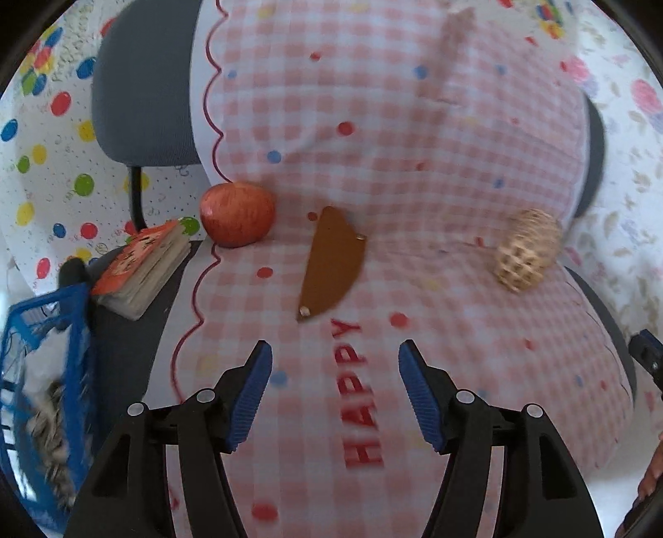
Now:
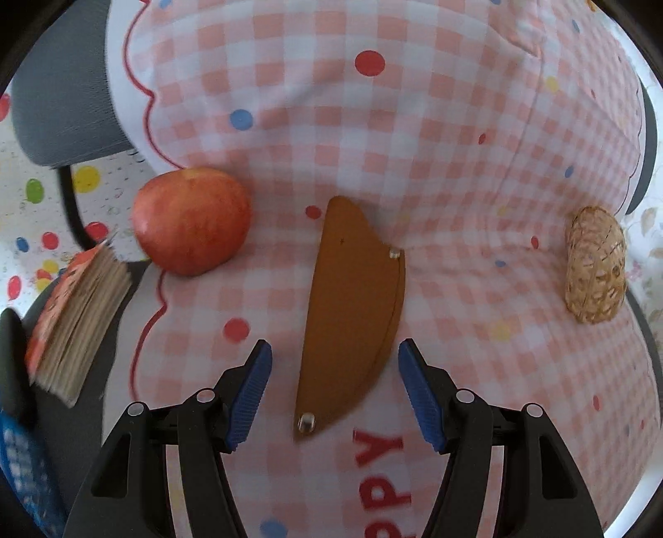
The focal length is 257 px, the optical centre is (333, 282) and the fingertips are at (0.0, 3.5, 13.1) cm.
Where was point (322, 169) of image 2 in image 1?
[319, 189]
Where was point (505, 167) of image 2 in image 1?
[440, 184]
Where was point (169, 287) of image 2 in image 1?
[220, 251]
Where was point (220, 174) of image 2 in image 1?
[257, 187]
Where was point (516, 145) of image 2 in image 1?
[447, 169]
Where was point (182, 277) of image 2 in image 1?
[228, 247]
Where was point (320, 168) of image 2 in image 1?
[318, 188]
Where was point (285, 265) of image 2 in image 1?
[292, 250]
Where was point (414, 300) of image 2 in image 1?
[376, 277]
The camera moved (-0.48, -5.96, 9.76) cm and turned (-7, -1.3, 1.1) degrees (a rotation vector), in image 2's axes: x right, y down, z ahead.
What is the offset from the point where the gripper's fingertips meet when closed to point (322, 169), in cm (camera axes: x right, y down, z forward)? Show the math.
In image 1: (319, 189)
Lens distortion: small
With the camera's turn undone = (319, 189) rotated by (7, 1.3, -1.1) degrees = (322, 152)
Parallax in y = 152 - 169 = -17 px
Pixels from centre = 152 - 282 = -130 px
Depth = (focal length * move down - pixels from centre * move ahead) / parallax = (257 * (-5.96) - (-130) * 9.76) / (-17) = (-1531.72 - (-1268.8)) / (-17) = -262.92 / (-17) = 15.5 cm
Right of the camera ~ -0.7 cm
Down from the camera ~ -7.4 cm
From the fingertips = (right, down, depth) - fingertips = (-0.7, -7.4, 15.5) - (0.0, 3.5, 13.1) = (-0.7, -10.9, 2.4) cm
Would closing now pinch that exact spot? no
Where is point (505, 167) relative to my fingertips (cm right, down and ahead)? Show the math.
In image 1: (440, 184)
Lens distortion: too large to triangulate
Depth ~ 15.5 cm
Right of the camera ~ 13.7 cm
Down from the camera ~ -9.1 cm
From the fingertips = (right, down, depth) - fingertips = (13.7, -9.1, 15.5) - (0.0, 3.5, 13.1) = (13.7, -12.6, 2.4) cm
Would closing now pinch that exact spot? no
